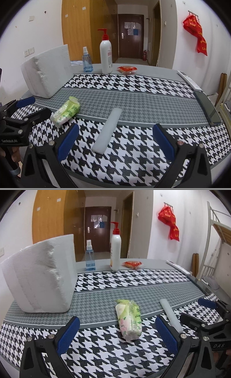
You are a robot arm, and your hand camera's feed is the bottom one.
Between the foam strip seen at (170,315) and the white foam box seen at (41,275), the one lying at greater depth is the foam strip.
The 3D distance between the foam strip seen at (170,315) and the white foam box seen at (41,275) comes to 281mm.
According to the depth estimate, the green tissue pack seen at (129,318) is 145mm from the camera.
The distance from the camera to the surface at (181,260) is 1540mm.
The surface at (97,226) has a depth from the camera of 3057mm.
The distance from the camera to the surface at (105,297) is 236mm.
